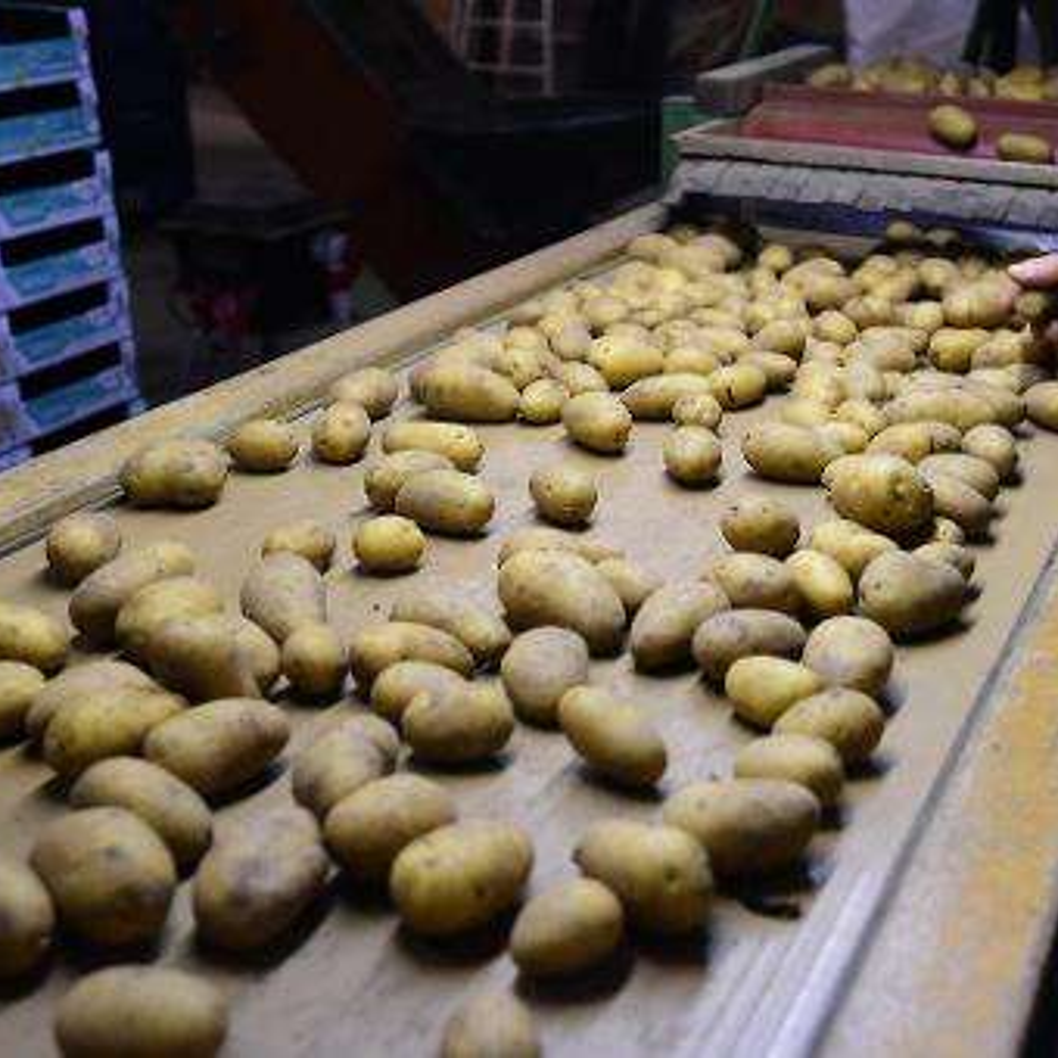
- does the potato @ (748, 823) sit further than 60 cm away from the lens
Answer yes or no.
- Yes
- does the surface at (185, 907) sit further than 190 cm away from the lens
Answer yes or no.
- No
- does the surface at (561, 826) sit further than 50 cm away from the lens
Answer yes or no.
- Yes
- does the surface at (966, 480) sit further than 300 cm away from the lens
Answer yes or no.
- No
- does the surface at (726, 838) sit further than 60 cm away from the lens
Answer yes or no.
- Yes
